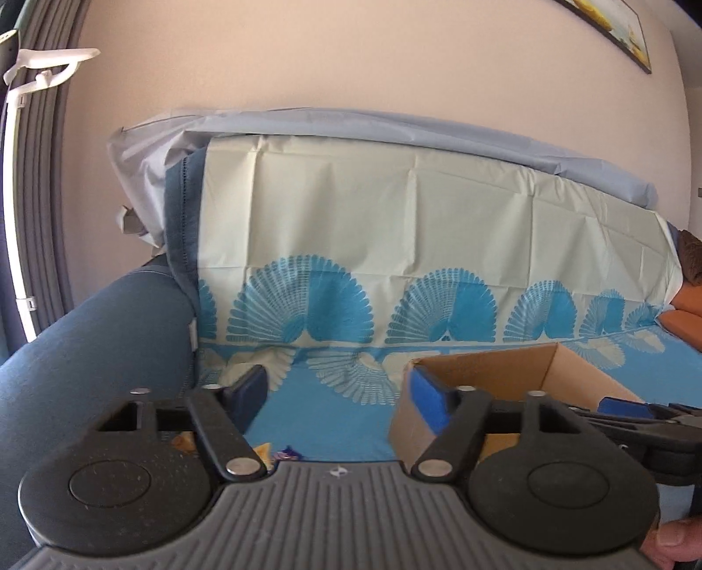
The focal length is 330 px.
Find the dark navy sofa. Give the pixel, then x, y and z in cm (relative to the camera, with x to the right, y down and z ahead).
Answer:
[88, 333], at (-29.1, 4.6, 29.1)

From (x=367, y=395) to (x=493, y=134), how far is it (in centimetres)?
70.4

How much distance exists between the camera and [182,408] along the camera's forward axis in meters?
0.084

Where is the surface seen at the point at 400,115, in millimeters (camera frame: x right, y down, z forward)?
(140, -421, 679)

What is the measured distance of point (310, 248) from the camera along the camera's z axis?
580mm

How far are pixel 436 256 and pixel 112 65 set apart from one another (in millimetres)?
964

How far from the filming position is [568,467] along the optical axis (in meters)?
0.050

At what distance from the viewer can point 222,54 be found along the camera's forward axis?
60.1 cm

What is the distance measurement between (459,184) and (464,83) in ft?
1.185

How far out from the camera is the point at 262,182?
21.88 inches

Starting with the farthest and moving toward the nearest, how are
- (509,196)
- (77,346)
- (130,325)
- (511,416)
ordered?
(509,196), (130,325), (77,346), (511,416)

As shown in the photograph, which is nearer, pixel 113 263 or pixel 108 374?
pixel 108 374

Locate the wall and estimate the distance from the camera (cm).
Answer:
[351,53], 65.1 cm

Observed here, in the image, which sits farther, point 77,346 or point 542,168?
point 542,168

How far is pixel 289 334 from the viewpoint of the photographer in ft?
1.841

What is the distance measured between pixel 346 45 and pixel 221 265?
24.49 inches

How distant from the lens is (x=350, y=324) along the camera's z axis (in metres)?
0.603

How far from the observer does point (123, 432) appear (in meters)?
0.064

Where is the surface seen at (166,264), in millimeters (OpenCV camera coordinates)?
(-356, -60, 596)
